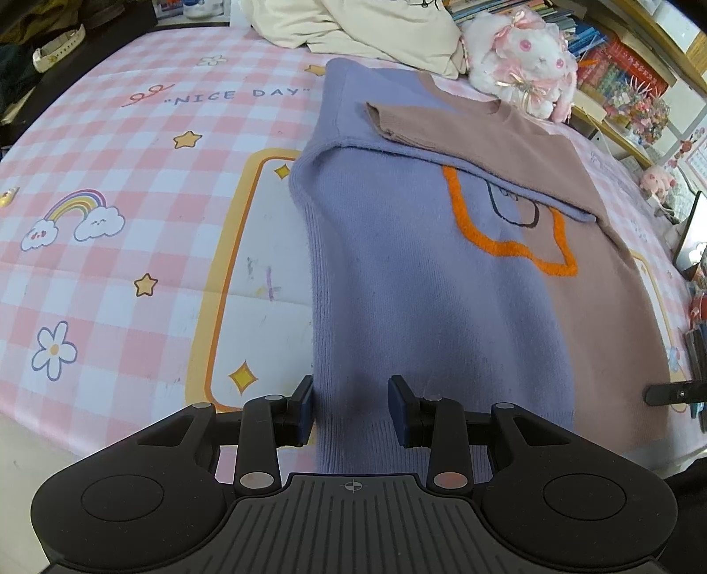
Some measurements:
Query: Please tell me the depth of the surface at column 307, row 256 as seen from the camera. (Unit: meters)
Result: Looks like 0.204 m.
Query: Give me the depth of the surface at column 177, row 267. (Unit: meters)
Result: It's roughly 0.181 m from the lens.
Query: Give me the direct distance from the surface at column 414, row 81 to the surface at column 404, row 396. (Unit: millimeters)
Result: About 387 mm.
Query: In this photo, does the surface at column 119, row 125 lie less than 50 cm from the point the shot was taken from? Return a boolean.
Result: true
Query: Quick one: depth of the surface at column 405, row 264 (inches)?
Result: 7.9 in or so.
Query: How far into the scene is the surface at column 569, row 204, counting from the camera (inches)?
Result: 11.4 in.
